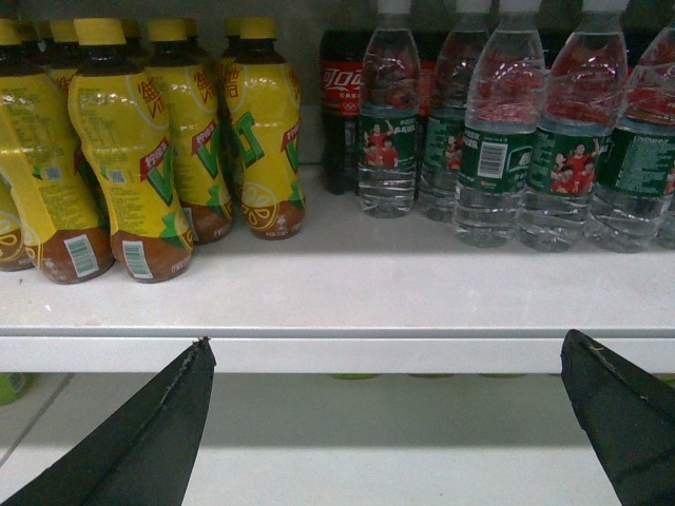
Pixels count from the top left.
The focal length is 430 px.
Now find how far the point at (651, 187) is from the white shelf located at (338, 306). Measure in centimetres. 30 cm
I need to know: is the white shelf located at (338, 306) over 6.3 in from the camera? yes
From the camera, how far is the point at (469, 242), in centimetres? 43 cm
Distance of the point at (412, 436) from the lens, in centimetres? 53 cm
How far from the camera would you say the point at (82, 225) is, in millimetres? 353 mm
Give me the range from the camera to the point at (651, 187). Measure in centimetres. 37 cm
